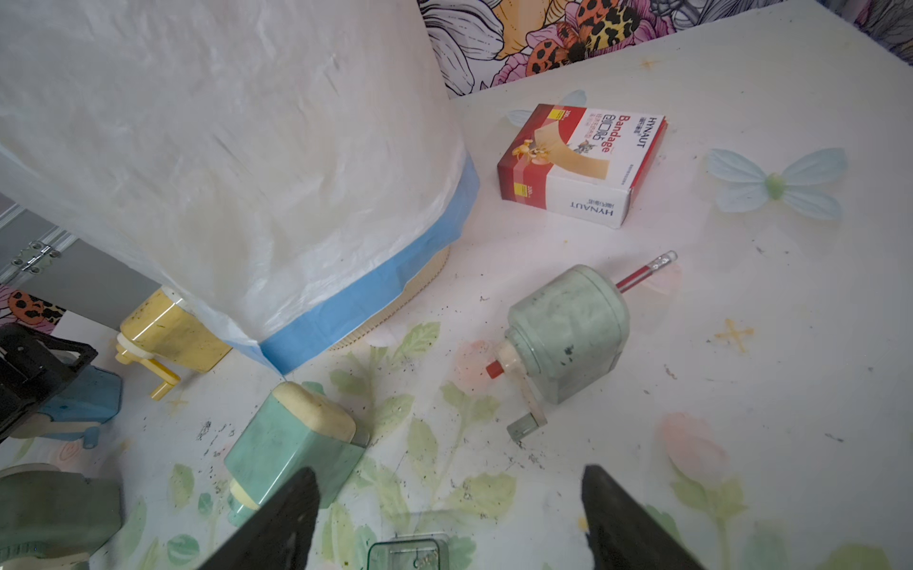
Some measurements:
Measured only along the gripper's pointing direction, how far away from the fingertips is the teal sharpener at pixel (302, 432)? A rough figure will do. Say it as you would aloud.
Eighty-six millimetres

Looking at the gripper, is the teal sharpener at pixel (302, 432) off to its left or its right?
Left

